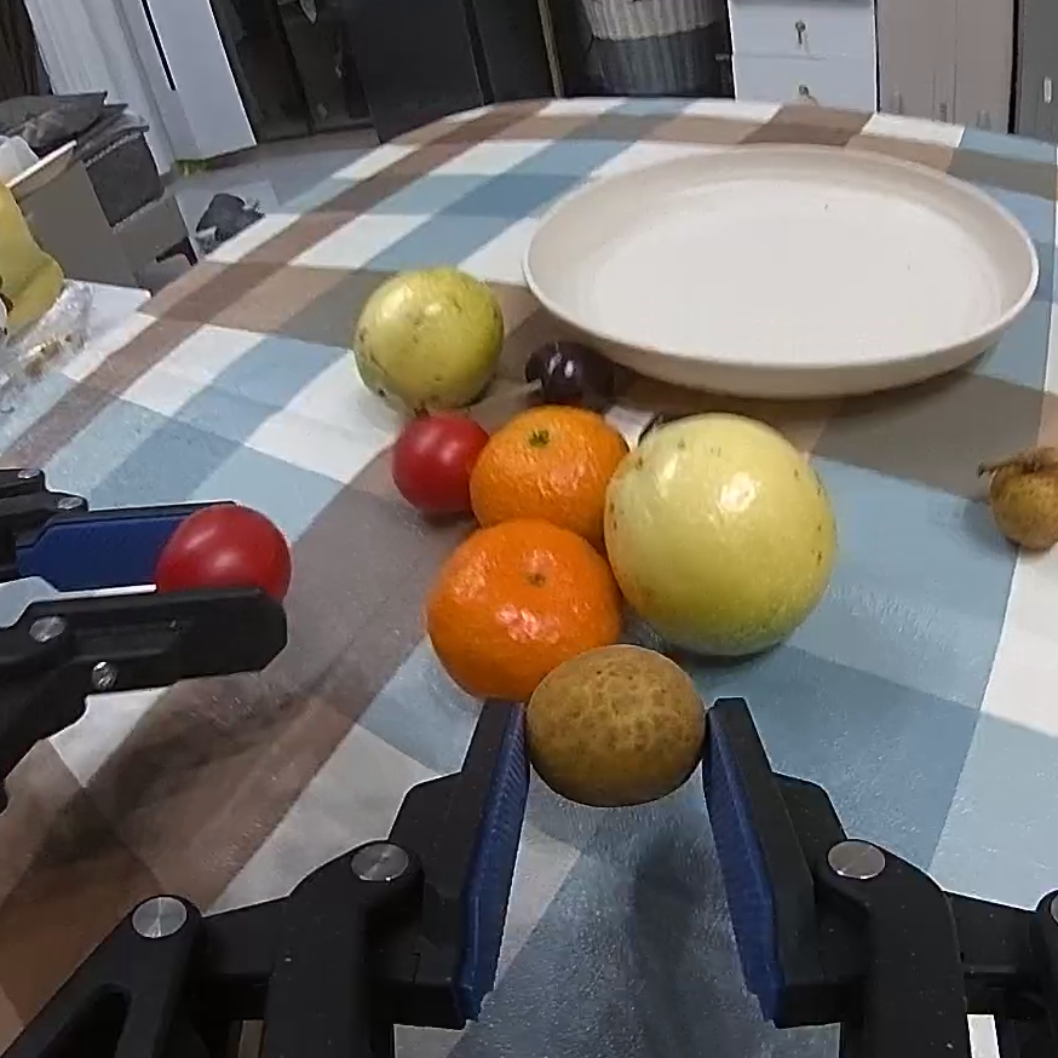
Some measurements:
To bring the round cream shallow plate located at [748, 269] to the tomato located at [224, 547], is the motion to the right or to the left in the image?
Left
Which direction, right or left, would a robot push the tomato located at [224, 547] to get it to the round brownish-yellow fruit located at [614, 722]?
Right
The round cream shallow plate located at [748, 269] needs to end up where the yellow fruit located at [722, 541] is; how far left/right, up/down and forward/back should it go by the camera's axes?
Left by 35 mm, down by 111 mm and back by 149 mm
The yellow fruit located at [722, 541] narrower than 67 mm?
Yes
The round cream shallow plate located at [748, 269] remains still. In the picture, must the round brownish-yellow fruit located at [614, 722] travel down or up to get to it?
Up
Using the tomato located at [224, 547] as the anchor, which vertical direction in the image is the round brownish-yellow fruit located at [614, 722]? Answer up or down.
Down
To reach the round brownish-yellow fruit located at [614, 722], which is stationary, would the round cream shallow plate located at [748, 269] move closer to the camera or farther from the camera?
Closer
